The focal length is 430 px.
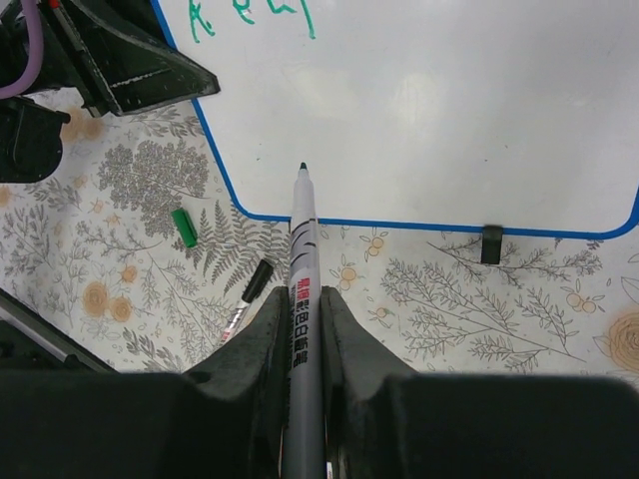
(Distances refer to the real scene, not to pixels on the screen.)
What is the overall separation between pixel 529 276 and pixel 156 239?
35.5 centimetres

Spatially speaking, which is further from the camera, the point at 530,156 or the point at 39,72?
the point at 39,72

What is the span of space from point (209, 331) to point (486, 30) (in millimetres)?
337

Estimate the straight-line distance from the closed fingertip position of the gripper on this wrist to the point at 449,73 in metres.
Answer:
0.174

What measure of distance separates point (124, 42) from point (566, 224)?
32.7 cm

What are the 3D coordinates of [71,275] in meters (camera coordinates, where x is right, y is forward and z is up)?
(-0.290, 0.493, -0.043)

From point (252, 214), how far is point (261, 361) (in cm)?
31.5

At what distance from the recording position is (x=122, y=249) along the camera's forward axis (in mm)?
469

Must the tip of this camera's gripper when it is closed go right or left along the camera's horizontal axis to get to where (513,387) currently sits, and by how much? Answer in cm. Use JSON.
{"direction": "right", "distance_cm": 2.0}

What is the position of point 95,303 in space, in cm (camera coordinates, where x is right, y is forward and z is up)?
(-25.2, 47.5, -7.2)

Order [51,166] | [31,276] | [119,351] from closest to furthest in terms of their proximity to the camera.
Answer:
[51,166] < [119,351] < [31,276]

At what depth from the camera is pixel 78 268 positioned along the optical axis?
19.30 inches

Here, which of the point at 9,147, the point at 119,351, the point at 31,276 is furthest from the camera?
the point at 31,276

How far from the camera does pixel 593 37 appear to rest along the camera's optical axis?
8.47 inches

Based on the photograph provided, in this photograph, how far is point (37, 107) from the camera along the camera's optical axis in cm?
34.4

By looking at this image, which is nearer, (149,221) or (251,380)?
(251,380)

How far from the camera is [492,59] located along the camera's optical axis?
0.239 m

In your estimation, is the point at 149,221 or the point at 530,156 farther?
the point at 149,221

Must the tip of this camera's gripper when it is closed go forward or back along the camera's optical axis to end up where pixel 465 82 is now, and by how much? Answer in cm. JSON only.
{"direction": "forward", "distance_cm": 10.2}

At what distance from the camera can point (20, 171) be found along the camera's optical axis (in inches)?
13.73

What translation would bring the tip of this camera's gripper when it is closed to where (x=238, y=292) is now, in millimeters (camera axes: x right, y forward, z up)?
(-73, 262, -31)

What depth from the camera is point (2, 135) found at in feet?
1.078

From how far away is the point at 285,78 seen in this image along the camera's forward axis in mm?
289

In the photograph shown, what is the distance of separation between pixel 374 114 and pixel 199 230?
230mm

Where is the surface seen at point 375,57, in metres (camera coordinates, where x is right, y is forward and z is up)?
(0.034, 0.261, 0.109)

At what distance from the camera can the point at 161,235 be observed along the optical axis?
0.452m

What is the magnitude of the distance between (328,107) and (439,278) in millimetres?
160
